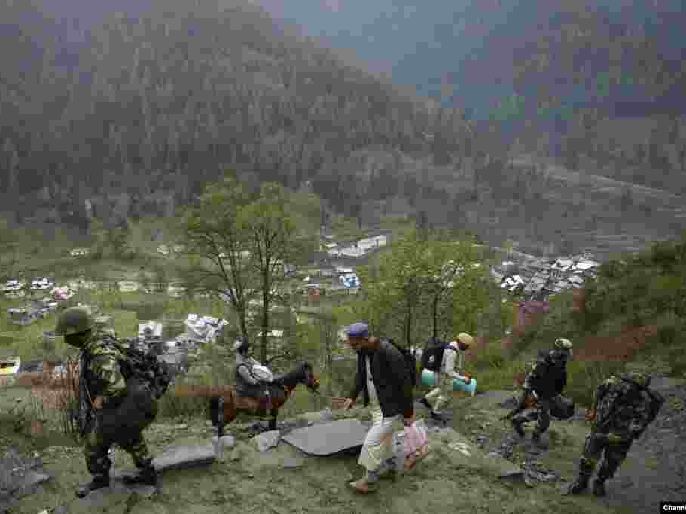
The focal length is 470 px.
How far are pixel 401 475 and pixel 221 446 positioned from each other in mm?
2780

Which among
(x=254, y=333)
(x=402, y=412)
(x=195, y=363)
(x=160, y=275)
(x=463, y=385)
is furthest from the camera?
(x=160, y=275)

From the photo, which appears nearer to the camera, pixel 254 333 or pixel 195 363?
pixel 254 333

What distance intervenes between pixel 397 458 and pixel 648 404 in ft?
11.7

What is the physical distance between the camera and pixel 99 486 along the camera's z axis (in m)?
5.77

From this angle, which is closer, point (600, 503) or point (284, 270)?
point (600, 503)

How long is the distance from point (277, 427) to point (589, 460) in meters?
5.47

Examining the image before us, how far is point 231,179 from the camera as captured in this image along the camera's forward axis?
19.2 meters

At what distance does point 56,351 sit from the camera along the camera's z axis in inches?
1836

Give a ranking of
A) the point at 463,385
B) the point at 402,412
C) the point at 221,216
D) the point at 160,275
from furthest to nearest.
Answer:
the point at 160,275 > the point at 221,216 > the point at 463,385 > the point at 402,412

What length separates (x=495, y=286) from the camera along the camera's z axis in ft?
71.0

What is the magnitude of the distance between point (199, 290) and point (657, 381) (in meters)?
16.2

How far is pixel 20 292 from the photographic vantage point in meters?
68.1

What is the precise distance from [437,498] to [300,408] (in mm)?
8506

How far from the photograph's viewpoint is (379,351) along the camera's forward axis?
574cm

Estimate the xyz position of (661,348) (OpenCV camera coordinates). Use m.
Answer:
(9.42, 2.70, 13.74)

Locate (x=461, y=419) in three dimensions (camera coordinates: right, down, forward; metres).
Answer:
(2.86, 3.93, 11.24)

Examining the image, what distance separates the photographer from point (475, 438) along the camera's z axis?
1021 centimetres

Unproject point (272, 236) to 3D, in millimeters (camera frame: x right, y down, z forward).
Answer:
(-2806, -801, 18444)

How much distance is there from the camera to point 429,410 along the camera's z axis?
38.1 feet

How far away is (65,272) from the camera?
77.1 meters

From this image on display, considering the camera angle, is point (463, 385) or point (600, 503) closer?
point (600, 503)

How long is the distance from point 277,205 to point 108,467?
1350cm
